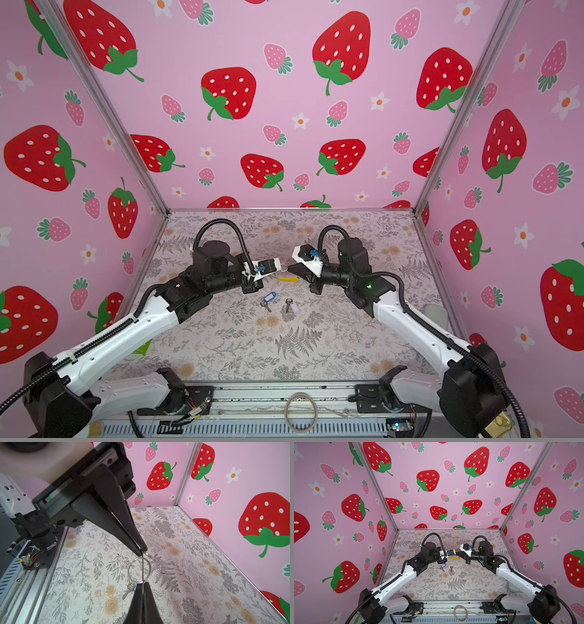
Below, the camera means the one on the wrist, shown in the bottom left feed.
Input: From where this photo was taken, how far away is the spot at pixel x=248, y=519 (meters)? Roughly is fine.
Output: Approximately 0.43 meters.
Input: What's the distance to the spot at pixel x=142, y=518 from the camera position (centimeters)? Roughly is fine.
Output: I'd say 62 centimeters.
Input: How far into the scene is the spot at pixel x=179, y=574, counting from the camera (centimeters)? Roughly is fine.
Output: That's 39 centimeters.
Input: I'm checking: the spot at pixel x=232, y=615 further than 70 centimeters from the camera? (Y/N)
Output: N.
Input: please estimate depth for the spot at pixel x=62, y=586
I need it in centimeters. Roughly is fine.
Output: I'd estimate 32 centimeters.
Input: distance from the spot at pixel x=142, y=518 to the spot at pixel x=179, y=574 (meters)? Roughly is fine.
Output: About 0.35 meters, straight-line.
